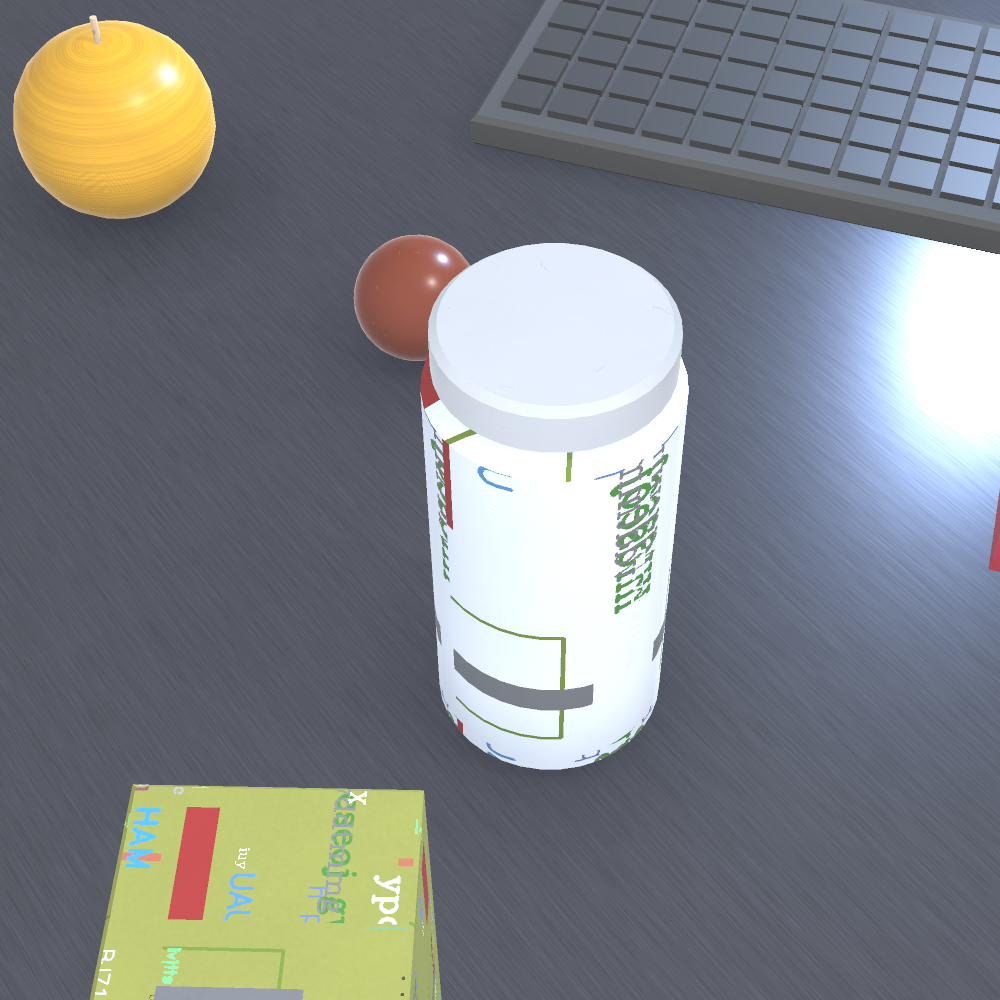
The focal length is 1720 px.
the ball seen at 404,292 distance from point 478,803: 18 centimetres
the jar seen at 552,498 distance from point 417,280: 19 centimetres
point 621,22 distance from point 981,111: 15 centimetres
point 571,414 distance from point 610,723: 12 centimetres
